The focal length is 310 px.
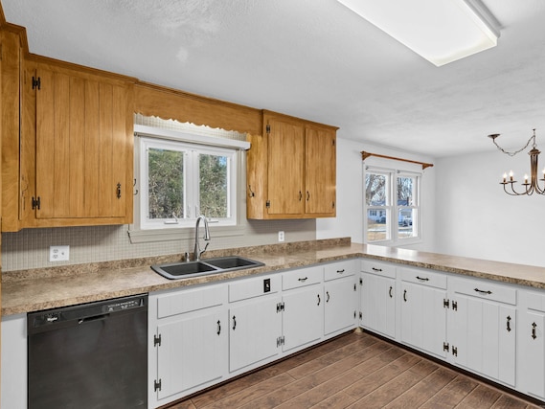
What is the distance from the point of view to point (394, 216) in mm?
5220

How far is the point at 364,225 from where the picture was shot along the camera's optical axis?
182 inches

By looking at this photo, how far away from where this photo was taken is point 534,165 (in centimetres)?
348

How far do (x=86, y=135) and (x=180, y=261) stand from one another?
1.25 metres

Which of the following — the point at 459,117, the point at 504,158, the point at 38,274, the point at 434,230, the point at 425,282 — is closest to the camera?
the point at 38,274

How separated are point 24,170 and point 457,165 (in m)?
6.23

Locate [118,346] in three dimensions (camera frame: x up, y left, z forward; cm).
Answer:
(-86, 94, 185)

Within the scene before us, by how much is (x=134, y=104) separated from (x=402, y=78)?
2.01 m

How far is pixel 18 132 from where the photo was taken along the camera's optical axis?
1.74m

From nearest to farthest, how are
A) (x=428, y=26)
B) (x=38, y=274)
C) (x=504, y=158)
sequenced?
(x=428, y=26) → (x=38, y=274) → (x=504, y=158)

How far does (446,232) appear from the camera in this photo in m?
5.90

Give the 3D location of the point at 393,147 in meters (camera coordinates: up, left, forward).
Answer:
(0.91, -1.95, 5.03)

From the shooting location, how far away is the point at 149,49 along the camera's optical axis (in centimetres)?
186

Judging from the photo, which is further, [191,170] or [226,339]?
[191,170]

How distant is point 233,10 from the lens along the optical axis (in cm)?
148

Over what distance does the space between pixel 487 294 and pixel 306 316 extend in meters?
1.44

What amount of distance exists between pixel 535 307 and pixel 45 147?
3424 millimetres

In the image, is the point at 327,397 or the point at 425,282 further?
the point at 425,282

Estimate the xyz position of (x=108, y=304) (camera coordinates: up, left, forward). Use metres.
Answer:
(-0.59, 0.97, 1.81)

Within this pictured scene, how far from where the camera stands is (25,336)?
1.58 metres

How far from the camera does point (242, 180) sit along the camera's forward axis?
320cm

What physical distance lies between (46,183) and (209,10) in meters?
1.47

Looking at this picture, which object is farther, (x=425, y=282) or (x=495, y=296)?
(x=425, y=282)
